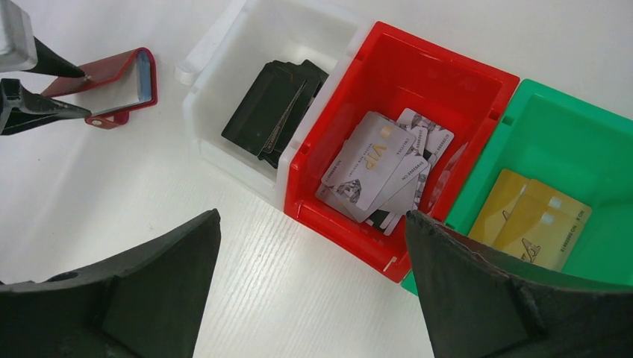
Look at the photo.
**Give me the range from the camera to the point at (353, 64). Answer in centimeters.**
About 26.1 cm.

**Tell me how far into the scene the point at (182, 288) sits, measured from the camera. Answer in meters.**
About 0.106 m.

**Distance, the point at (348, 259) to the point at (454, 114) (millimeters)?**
About 170 mm.

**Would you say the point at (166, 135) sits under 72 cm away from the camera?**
Yes.

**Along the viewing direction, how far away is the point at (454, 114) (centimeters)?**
About 30.2 cm.

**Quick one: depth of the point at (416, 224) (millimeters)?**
About 133 mm.

